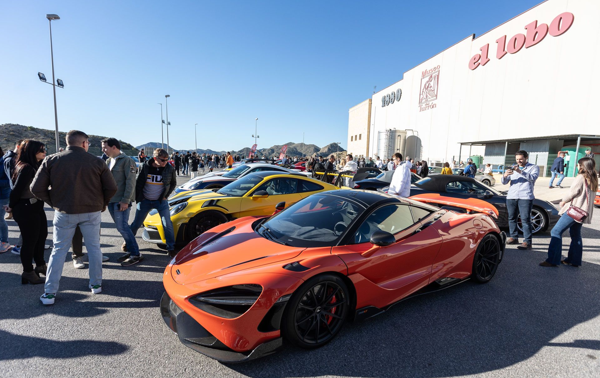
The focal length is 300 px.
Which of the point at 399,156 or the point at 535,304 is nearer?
the point at 535,304

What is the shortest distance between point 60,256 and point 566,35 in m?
27.6

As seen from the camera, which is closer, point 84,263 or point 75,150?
point 75,150

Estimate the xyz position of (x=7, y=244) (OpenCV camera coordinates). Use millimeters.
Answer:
(-4558, 865, 4664)

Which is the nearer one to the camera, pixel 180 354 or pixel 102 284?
pixel 180 354

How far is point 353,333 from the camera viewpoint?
2687 mm

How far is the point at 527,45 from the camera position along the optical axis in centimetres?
2200

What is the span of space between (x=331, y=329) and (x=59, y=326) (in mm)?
2433

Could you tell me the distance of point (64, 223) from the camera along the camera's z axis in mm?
3100

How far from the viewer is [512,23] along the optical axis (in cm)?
2325

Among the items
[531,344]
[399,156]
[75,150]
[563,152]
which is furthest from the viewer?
[563,152]

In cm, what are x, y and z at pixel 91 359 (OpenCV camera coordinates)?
(-158, 129, 227)

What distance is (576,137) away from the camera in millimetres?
18828

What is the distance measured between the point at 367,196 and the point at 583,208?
3327mm

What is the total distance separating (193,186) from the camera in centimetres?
934

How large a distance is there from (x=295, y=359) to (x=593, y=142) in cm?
2576

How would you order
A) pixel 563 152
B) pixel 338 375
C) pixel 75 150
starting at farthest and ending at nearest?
1. pixel 563 152
2. pixel 75 150
3. pixel 338 375

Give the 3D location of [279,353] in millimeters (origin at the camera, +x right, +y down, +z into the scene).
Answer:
(-165, 1324, 2406)

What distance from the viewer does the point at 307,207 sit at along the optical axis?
3422mm

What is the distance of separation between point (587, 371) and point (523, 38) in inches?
1090

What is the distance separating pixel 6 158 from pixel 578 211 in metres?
8.18

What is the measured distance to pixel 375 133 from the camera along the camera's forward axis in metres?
47.8

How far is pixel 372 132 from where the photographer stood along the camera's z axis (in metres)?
48.8
